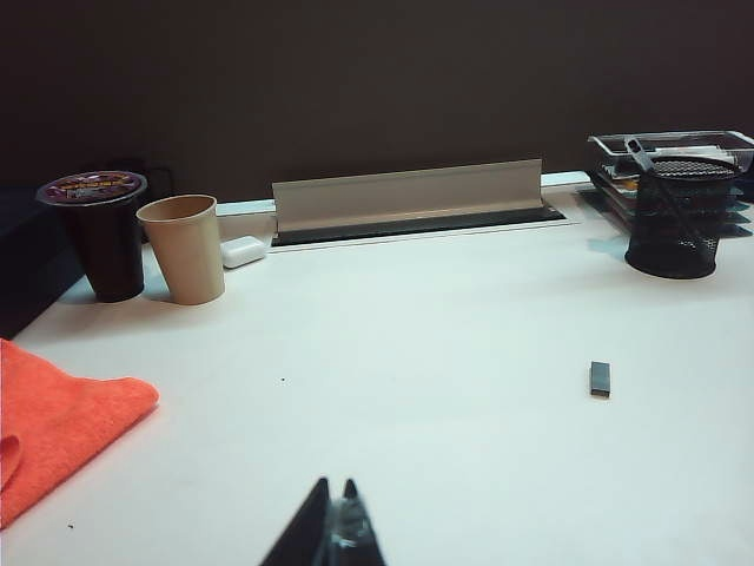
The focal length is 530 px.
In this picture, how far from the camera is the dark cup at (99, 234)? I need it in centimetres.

50.5 centimetres

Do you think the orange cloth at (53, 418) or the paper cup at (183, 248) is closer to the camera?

The orange cloth

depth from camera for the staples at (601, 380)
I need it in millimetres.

383 millimetres

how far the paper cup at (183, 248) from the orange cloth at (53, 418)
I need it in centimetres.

18.4 centimetres

